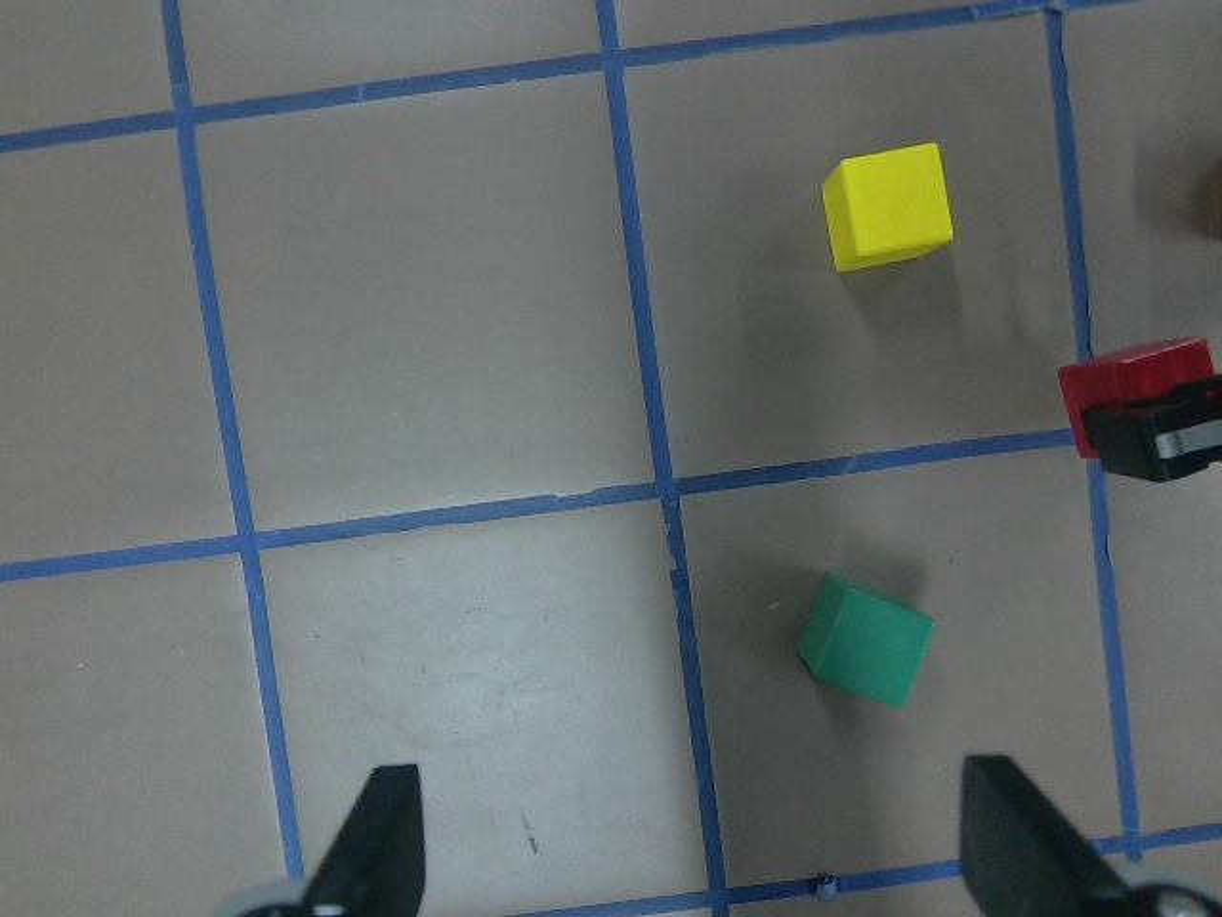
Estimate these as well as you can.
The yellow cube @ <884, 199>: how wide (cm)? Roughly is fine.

Edge to edge, the yellow cube @ <884, 199> spans 6 cm.

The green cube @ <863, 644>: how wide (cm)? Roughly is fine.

Edge to edge, the green cube @ <863, 644> spans 6 cm.

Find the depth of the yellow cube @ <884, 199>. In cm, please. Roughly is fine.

The distance between the lens and the yellow cube @ <884, 199> is 45 cm.

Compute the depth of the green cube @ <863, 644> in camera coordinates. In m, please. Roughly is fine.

The green cube @ <863, 644> sits 0.45 m from the camera.

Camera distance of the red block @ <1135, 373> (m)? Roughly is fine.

The red block @ <1135, 373> appears at a camera distance of 0.36 m.

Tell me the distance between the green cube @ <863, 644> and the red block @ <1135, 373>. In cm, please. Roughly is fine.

Taking depth into account, the green cube @ <863, 644> and the red block @ <1135, 373> are 18 cm apart.

